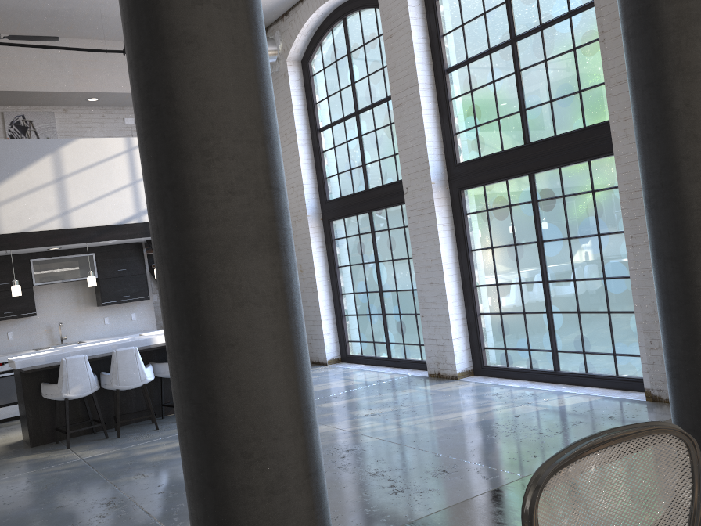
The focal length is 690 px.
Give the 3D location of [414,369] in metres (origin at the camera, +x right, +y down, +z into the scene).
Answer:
(0.85, 1.42, 9.27)

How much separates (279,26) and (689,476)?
10172 mm

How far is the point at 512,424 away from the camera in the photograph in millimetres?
5849

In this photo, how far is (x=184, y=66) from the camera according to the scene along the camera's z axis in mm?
2377

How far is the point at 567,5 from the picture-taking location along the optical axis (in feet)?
21.9

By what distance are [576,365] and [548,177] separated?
1.93 m

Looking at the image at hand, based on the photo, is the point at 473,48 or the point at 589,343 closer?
the point at 589,343

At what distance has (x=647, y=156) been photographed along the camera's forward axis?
4244 mm

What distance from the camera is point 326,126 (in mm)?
10488

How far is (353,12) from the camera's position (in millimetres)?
9572

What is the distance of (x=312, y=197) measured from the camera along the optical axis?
1076 cm

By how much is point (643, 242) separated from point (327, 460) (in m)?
3.22

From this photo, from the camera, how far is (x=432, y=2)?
26.8 feet

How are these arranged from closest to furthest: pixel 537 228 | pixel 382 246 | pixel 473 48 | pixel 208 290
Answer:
pixel 208 290, pixel 537 228, pixel 473 48, pixel 382 246

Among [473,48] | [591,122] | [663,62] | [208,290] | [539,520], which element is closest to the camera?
[539,520]

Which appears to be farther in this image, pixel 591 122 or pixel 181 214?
pixel 591 122

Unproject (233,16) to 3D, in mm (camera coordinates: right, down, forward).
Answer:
(-412, -865, 2444)

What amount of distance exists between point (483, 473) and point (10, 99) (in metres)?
9.08

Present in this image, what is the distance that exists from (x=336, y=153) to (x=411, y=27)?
2.69 metres

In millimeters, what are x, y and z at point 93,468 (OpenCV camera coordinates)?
(-2328, 1860, 6261)

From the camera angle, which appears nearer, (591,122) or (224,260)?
(224,260)

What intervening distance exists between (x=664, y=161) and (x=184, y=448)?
10.6ft

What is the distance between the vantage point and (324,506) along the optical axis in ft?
8.42
